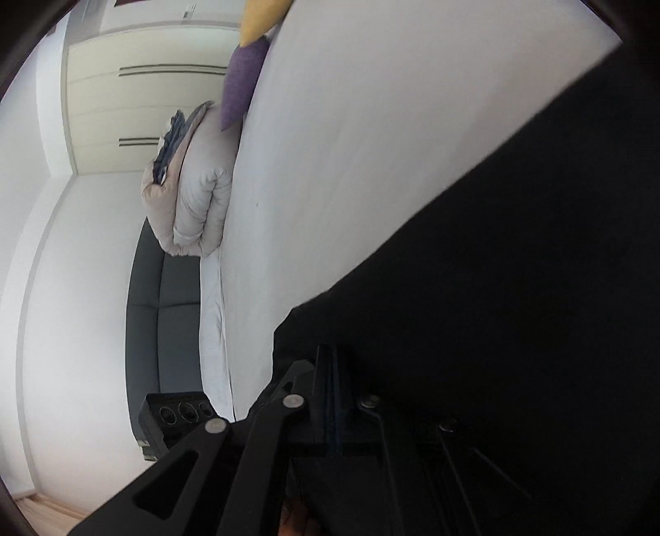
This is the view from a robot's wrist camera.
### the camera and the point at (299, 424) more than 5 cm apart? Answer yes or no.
Yes.

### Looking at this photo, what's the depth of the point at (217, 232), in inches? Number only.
44.4

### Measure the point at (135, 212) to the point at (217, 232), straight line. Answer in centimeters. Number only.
154.8

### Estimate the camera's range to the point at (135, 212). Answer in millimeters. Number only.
1818

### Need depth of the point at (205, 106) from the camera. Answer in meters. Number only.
0.928

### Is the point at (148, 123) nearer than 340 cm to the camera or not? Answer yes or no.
Yes.

